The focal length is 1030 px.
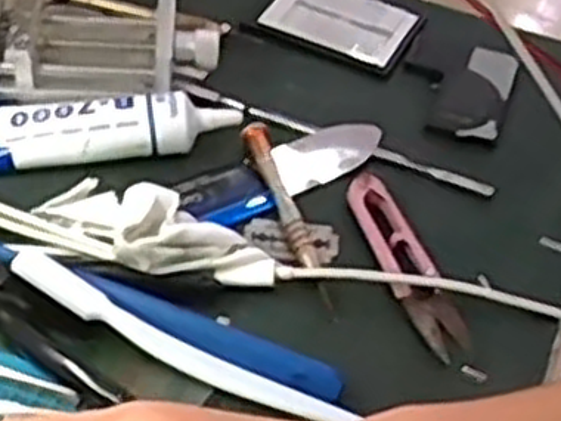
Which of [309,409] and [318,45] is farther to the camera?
[318,45]

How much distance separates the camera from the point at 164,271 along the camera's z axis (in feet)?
1.394

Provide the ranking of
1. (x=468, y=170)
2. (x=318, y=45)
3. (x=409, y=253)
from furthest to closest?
(x=318, y=45) → (x=468, y=170) → (x=409, y=253)

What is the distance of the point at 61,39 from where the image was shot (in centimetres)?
51.6

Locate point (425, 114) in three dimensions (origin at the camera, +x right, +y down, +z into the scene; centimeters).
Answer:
(7.5, -5.0, 53.5)

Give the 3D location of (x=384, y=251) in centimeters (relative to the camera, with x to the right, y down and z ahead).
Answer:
(4.7, 1.8, 46.0)

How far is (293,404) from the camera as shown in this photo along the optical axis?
15.72 inches

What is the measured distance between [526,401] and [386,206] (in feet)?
0.545

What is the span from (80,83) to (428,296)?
198 millimetres

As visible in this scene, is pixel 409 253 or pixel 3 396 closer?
pixel 3 396

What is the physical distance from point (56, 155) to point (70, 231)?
4.6 centimetres

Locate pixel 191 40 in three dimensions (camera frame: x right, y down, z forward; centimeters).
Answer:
(-4.4, -8.5, 51.4)

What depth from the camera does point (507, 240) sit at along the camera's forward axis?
1.557ft

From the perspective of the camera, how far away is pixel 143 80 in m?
0.503

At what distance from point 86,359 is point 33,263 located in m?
0.044

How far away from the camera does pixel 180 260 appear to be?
428mm

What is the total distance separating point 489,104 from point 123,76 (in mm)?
190

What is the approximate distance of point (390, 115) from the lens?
528mm

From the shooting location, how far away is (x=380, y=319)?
0.434 metres

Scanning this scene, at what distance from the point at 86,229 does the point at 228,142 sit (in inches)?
3.50

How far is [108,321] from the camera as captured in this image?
40.7cm

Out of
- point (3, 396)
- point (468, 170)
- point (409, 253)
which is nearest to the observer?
point (3, 396)
